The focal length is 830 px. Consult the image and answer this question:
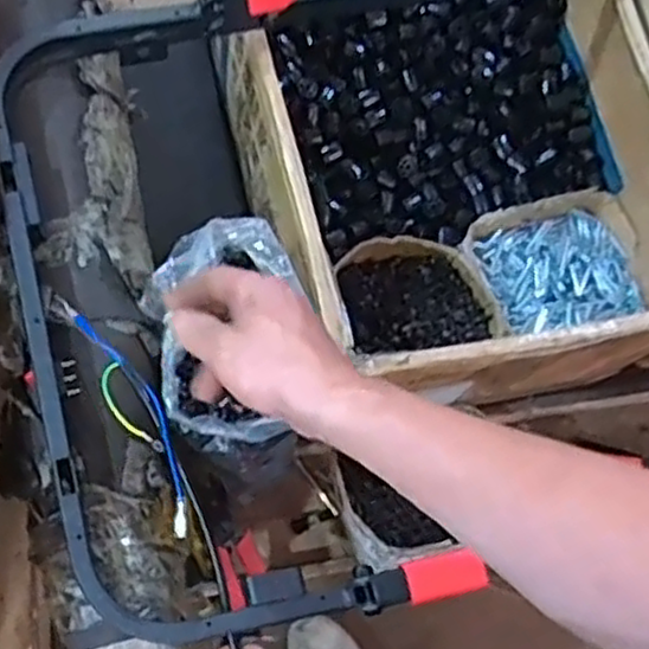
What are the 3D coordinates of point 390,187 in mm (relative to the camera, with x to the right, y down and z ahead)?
(60, -133, 893)

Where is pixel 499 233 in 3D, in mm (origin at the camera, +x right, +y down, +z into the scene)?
(163, -82, 873)

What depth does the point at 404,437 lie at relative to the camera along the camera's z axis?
19.12 inches

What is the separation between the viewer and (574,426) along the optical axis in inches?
36.78

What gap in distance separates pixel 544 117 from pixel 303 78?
24.5 cm

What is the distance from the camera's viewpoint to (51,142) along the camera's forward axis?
26.41 inches

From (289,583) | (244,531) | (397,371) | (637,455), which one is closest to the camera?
(289,583)

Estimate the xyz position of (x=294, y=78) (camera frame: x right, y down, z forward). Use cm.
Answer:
(-3.7, -24.1, 88.1)

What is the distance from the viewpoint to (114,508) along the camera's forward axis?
57.8 cm

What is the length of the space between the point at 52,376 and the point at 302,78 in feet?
1.468

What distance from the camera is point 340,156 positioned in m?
0.874

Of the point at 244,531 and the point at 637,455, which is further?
the point at 637,455

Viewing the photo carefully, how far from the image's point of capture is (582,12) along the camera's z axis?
91.5 cm

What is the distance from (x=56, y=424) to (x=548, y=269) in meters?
0.521

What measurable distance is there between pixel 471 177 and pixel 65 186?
1.416 ft

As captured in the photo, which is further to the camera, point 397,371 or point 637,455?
point 637,455

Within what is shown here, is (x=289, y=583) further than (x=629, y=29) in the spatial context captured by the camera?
No

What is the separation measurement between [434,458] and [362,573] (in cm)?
11.7

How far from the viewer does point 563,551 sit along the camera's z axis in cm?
45.1

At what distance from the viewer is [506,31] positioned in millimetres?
926

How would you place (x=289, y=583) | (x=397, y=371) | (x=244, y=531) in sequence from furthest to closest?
(x=244, y=531), (x=397, y=371), (x=289, y=583)

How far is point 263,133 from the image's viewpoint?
2.506 ft

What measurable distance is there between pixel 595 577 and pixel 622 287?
47.1cm
